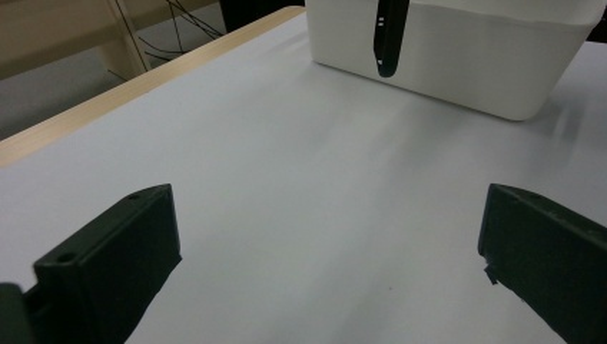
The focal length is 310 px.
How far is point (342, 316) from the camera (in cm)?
18.7
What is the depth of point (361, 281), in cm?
20.2
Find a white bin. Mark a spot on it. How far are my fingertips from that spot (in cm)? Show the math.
Where the fingertips would meet: at (329, 192), depth ≈ 11.4 cm
White bin: at (464, 73), depth ≈ 30.2 cm
Ahead = object depth − fingertip depth = 30.2 − 11.4 = 18.8 cm
Right of the fingertips ≈ 14.8 cm
Down from the fingertips ≈ -10.4 cm
Total distance = √(ahead² + right² + down²) = √(18.8² + 14.8² + (-10.4)²) = 26.1 cm
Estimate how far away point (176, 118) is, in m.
0.344
